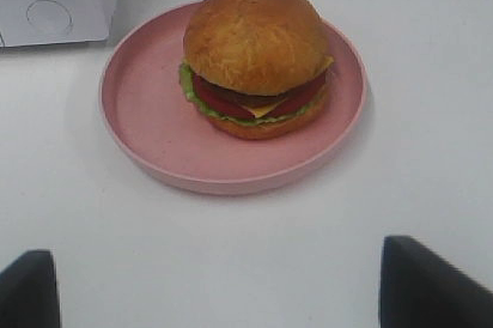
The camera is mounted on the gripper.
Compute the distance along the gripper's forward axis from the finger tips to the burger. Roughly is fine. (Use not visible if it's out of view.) In the pointing direction, the distance still to close between the jaws and the burger is 11 in.
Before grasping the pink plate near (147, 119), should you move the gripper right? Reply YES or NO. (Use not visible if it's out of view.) NO
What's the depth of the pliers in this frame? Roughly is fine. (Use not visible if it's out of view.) not visible
